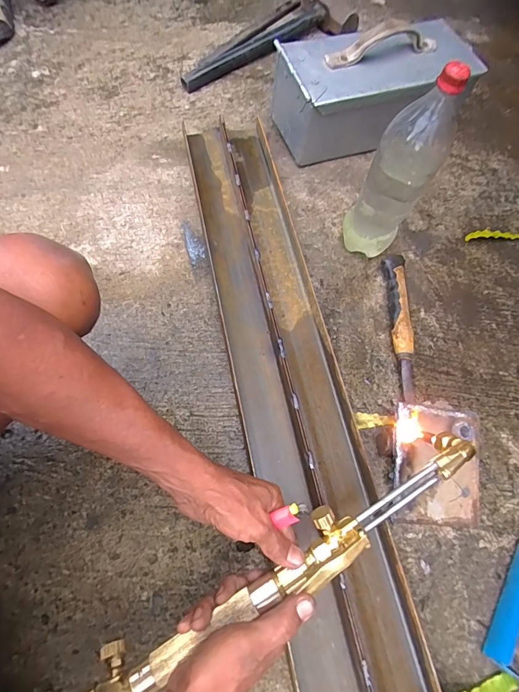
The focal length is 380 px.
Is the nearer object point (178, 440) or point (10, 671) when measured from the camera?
point (178, 440)

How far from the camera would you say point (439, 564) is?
0.485 m

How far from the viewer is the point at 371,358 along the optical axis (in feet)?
1.943

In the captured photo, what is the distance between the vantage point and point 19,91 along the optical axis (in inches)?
31.95

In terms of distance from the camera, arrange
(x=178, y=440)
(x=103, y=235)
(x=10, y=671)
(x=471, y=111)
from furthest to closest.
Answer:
(x=471, y=111), (x=103, y=235), (x=10, y=671), (x=178, y=440)

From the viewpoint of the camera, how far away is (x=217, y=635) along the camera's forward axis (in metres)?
0.311

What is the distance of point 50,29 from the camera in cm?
87.7

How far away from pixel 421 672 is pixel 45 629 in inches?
16.91

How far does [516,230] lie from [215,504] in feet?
2.439

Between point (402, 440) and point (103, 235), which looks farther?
point (103, 235)

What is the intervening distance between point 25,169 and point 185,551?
75.3 centimetres

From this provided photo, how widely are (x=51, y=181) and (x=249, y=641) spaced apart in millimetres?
806

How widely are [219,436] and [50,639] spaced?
29.5 cm

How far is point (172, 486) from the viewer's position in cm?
33.5

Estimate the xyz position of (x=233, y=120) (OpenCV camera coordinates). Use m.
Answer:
(-0.053, -0.468, 0.791)

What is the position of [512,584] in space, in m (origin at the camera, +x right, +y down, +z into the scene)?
(0.311, 0.293, 0.468)

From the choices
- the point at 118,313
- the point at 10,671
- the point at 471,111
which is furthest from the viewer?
the point at 471,111

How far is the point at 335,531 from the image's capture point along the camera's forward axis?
0.383 metres

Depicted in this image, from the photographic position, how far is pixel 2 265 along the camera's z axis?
30.0 cm

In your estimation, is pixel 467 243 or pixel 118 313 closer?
pixel 118 313

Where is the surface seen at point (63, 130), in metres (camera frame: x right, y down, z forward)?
(-0.399, -0.440, 0.776)

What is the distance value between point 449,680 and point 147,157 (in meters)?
0.930

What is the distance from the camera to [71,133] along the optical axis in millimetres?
777
